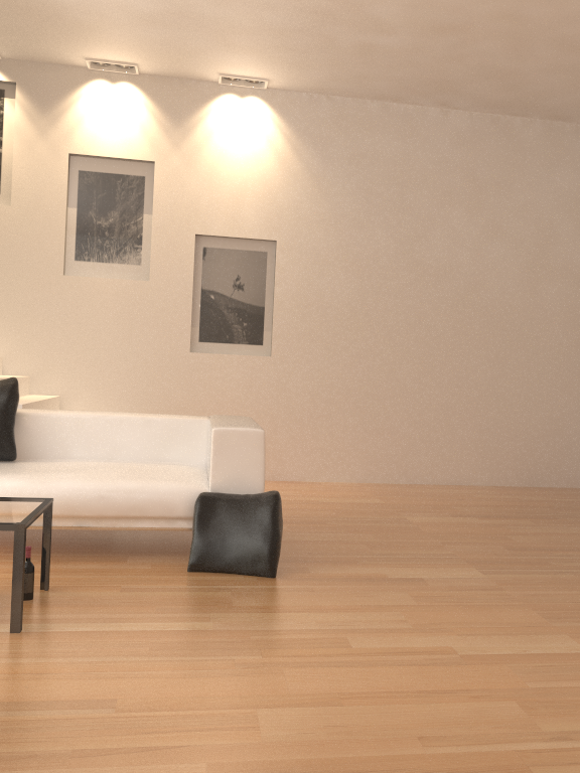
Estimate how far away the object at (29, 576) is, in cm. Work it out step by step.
Endpoints: (29, 546), (28, 600)
True size ≈ 23.9 cm
Apparent size = √((29 − 28)² + (600 − 546)²) = 54 px
Focal length ≈ 890 px
Distance from the camera = focal length × true size / apparent size = 890 × 23.9 / 54 = 393.9 cm
